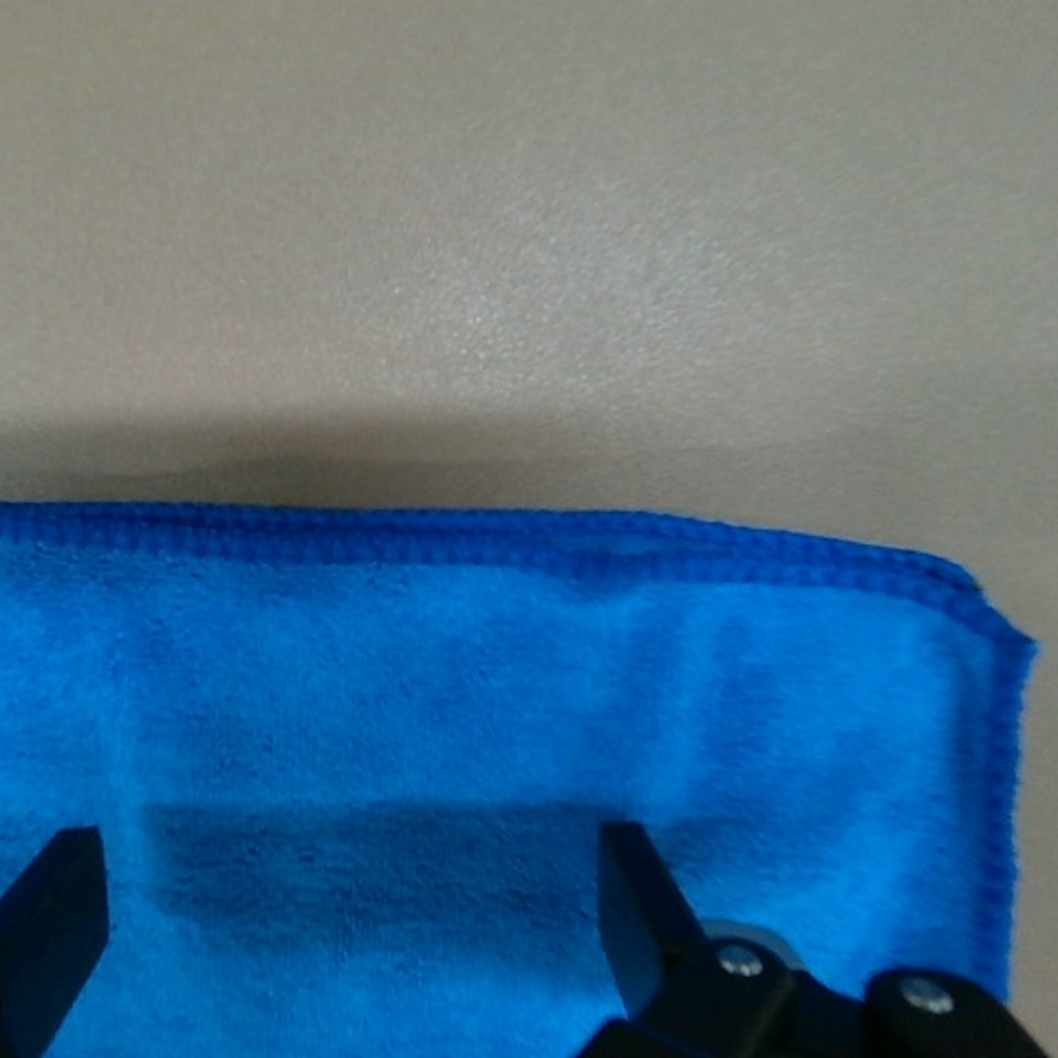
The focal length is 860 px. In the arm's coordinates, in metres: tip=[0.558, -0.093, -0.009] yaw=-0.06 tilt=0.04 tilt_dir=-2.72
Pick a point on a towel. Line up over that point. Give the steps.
Towel: pixel (347, 737)
Spot straight below the gripper: (352, 842)
Offset right in the picture ≈ 0.000 m
Offset up in the picture ≈ 0.025 m
Picture right, in the arm's axes = (cos(yaw), sin(yaw)) = (cos(-0.06), sin(-0.06)) = (0.998, -0.060)
Picture up, in the arm's axes = (-sin(yaw), cos(yaw)) = (0.060, 0.998)
Move = offset right × picture right + offset up × picture up = 0.000 × (0.998, -0.060) + 0.025 × (0.060, 0.998) = (0.002, 0.025) m
Goal = tip + move = (0.558, -0.093) + (0.002, 0.025) = (0.560, -0.068) m
Distance to move = √(0.002² + 0.025²) = 0.025 m
Lined up before the move (within 0.02 m)? 0.025 ≥ 0.02, so no
